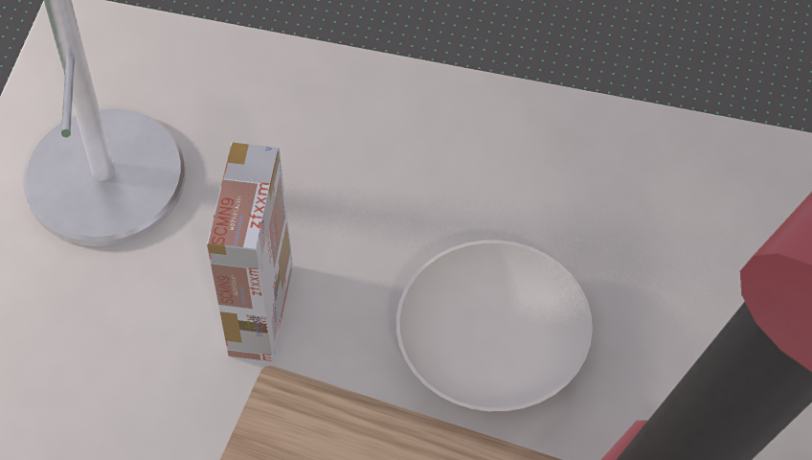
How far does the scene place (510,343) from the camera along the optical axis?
144.5cm

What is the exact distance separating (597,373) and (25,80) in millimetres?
585

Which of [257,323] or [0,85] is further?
[0,85]

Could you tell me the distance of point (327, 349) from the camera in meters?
1.448

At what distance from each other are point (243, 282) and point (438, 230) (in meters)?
0.232

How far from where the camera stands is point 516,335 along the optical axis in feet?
4.755

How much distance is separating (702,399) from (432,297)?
0.464 m

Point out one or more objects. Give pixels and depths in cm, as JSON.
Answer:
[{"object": "box", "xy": [251, 251], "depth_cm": 129.7}]

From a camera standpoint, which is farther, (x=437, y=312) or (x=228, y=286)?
(x=437, y=312)

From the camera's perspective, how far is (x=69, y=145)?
60.73 inches

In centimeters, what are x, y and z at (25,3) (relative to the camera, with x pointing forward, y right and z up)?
(269.7, -58.3, 34.7)

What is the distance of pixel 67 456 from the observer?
55.04 inches

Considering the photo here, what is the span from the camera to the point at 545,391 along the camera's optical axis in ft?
4.598

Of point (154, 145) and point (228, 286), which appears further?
point (154, 145)

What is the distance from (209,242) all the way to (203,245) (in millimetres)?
207

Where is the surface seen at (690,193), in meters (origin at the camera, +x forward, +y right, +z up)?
(1.528, 0.247, 0.032)

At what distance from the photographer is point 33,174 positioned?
152.6cm

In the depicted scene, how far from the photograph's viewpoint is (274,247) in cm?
137.8
